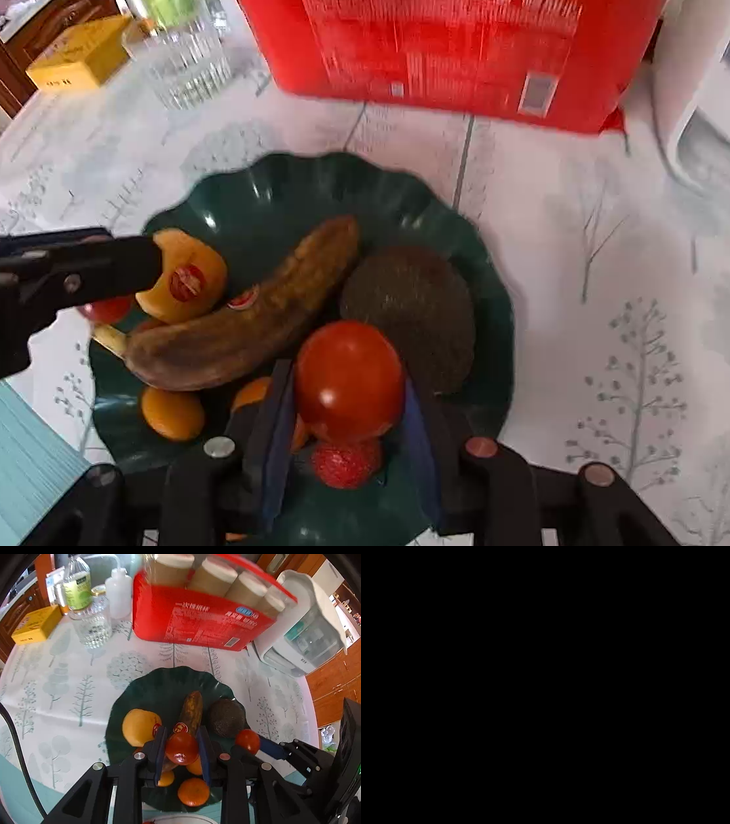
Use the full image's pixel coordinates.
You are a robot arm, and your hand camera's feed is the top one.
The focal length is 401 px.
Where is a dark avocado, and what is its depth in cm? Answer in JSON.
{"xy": [405, 307], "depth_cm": 16.3}
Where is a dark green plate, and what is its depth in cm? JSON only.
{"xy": [280, 190], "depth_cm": 24.9}
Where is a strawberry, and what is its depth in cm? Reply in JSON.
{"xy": [347, 461], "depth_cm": 16.1}
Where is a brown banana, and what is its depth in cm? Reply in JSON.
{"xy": [248, 327], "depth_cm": 18.2}
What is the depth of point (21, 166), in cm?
35.4
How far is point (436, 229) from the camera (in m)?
0.219
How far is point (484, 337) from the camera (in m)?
0.188
